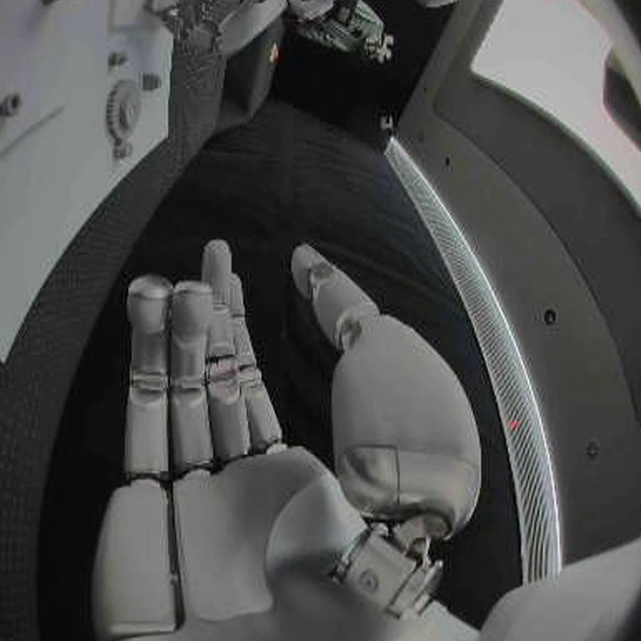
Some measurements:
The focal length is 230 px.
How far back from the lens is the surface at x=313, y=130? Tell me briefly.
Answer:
Close to 1.71 metres.
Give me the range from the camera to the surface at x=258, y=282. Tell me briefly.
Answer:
Roughly 0.79 metres from the viewpoint.
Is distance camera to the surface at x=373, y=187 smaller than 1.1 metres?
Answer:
No.
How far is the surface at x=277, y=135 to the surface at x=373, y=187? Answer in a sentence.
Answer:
They're about 0.77 metres apart.
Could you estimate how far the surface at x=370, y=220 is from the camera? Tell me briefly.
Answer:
Looks like 1.30 metres.
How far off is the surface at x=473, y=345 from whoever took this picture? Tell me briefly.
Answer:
Maybe 1.19 metres.
